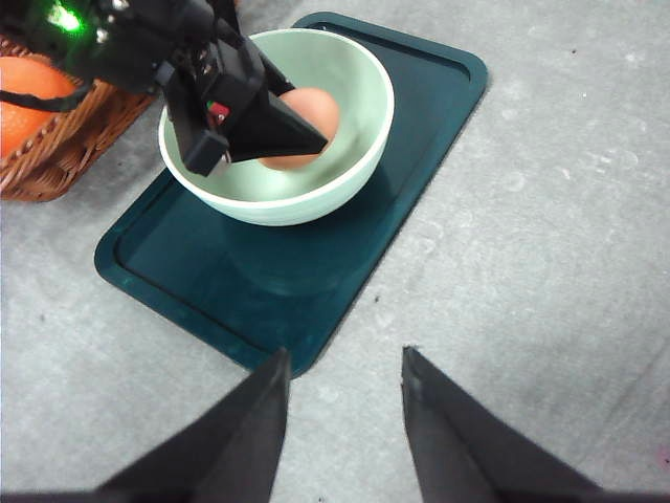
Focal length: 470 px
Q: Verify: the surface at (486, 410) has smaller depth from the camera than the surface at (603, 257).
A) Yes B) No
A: A
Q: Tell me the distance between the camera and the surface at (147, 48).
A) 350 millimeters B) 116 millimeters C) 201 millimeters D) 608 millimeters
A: C
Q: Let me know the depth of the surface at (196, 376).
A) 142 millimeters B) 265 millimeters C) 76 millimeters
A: B
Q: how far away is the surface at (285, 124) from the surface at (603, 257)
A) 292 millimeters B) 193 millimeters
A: B
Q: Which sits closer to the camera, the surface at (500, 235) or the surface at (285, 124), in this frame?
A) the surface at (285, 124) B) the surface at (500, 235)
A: A
